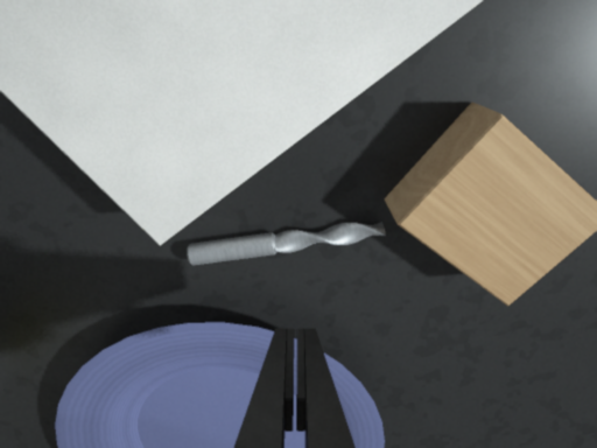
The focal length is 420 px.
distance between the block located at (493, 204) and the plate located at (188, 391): 15.9 cm.
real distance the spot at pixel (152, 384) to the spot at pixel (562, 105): 20.6 cm.
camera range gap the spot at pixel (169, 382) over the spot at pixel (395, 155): 4.2 cm.
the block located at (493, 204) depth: 13.8 cm.
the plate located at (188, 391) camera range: 20.0 cm.
